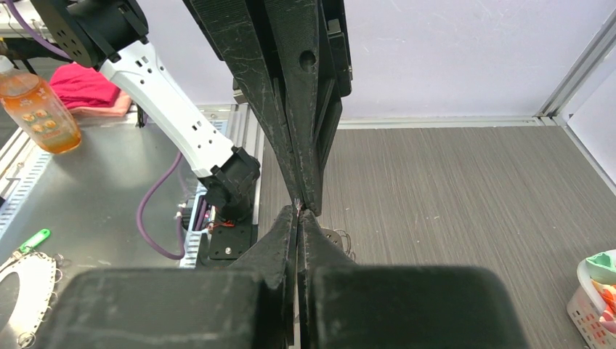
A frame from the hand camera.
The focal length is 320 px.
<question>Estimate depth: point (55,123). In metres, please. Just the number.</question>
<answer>0.633</answer>
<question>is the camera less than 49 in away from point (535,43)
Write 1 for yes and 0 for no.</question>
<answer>1</answer>
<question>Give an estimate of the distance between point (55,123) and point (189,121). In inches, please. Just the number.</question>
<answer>15.6</answer>
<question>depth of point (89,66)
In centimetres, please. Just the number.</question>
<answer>37.7</answer>
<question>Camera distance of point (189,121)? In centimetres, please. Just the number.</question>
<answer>44.0</answer>
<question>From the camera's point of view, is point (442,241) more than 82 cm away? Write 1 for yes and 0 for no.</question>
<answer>0</answer>
